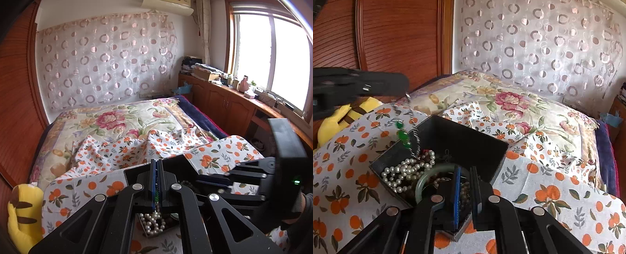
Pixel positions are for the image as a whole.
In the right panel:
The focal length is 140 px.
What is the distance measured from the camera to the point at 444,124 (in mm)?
212

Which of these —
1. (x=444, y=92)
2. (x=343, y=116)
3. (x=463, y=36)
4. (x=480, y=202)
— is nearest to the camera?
(x=480, y=202)

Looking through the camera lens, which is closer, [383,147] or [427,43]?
[383,147]

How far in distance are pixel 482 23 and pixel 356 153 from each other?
2.088 m

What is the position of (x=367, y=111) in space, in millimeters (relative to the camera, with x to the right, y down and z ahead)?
(-403, -67, 464)

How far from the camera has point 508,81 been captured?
6.283 feet

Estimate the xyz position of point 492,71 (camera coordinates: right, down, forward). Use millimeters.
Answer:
(342, -806, 1951)

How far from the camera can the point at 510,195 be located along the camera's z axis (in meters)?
0.176

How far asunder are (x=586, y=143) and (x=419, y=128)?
0.955m

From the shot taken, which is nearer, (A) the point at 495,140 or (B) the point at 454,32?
(A) the point at 495,140

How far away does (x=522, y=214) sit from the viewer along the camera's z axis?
0.220ft

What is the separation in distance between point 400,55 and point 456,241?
40.87 inches

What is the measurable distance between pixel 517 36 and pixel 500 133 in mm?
1528

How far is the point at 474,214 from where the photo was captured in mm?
70

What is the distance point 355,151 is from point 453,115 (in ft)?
1.779

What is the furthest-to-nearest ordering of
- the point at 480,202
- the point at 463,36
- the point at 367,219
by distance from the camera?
the point at 463,36 → the point at 367,219 → the point at 480,202

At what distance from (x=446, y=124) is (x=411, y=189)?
10.4 centimetres

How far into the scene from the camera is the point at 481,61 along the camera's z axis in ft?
6.384

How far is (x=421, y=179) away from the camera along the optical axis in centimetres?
15.9

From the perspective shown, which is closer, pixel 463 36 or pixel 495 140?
pixel 495 140

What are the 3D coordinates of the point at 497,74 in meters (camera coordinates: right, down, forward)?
(0.400, -0.762, 1.944)

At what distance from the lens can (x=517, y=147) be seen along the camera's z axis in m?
0.456

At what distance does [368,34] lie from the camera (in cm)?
53.8
